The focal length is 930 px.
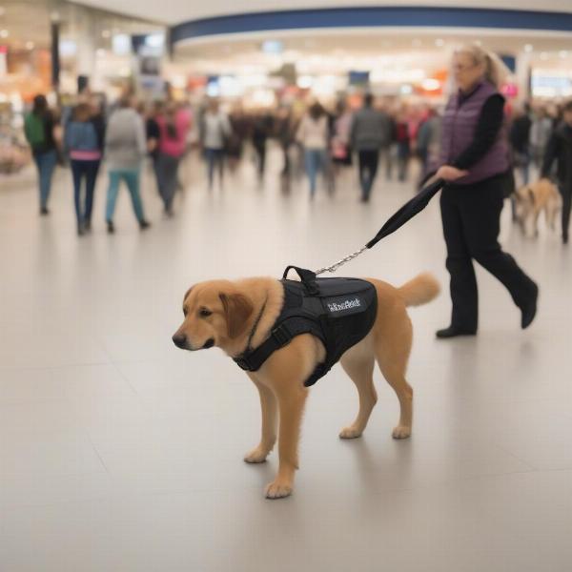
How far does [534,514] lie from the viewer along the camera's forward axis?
3295 mm

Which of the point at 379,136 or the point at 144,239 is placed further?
the point at 379,136

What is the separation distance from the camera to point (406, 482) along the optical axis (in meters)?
3.61

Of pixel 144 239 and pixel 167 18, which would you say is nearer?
pixel 144 239

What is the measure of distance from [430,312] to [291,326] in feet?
11.4

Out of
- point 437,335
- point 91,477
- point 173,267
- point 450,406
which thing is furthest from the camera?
point 173,267

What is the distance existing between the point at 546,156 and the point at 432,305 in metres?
4.11

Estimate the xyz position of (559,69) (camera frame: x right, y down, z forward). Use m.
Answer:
(12.82, -10.18, 43.66)

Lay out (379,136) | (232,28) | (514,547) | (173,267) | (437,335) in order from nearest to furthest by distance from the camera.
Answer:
(514,547) < (437,335) < (173,267) < (379,136) < (232,28)

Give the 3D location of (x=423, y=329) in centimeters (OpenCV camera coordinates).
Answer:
(92, 29, 618)

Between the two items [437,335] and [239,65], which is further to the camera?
[239,65]

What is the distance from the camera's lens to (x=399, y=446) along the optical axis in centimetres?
399

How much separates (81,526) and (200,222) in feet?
29.9

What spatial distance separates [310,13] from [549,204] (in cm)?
2085

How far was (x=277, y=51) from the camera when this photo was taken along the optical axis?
3397cm

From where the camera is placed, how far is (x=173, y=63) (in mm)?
41812

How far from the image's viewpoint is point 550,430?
165 inches

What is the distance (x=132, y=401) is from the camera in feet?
15.1

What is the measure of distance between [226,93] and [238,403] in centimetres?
4341

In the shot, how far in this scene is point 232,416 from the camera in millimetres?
4402

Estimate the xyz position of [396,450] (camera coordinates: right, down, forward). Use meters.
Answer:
(0.47, 0.70, 3.95)

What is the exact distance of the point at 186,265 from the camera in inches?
339

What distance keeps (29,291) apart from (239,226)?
454 centimetres
